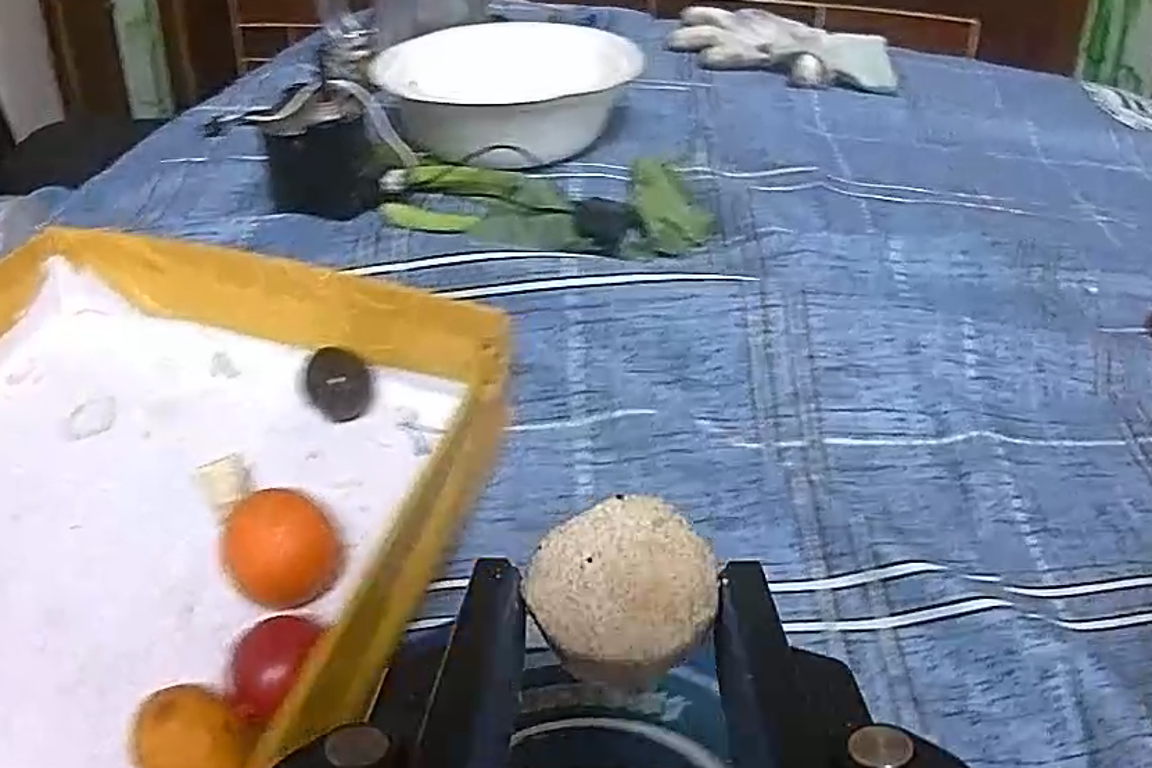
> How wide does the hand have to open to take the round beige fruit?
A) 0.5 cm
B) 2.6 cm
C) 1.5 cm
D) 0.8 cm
B) 2.6 cm
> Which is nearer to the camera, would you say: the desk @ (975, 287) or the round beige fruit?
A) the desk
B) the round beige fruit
B) the round beige fruit
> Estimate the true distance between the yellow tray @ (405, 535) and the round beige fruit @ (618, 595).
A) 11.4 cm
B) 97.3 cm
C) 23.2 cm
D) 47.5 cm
A) 11.4 cm
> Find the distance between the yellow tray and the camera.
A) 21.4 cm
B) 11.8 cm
A) 21.4 cm
